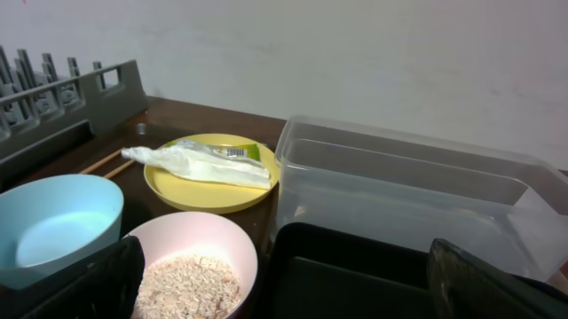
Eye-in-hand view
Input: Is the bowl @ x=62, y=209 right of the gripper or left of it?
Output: left
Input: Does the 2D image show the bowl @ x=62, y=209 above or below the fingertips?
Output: above
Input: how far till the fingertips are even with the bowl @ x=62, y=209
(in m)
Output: about 0.182 meters
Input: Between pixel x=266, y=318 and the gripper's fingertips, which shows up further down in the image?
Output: pixel x=266, y=318
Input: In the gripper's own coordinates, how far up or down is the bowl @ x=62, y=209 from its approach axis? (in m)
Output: down: 0.107 meters
